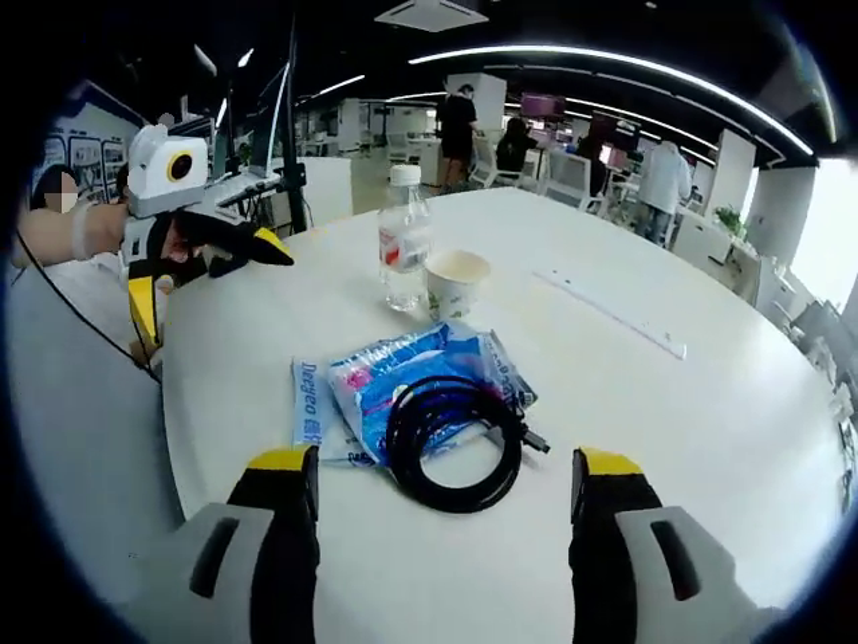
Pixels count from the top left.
Hey, how wide's the bottle near (404, 220)?
Answer: 2.3 inches
